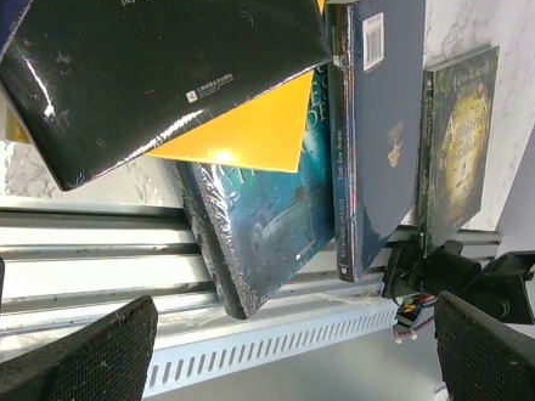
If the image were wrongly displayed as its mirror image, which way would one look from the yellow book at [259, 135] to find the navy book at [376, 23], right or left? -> left
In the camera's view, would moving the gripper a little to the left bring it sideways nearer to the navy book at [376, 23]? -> no
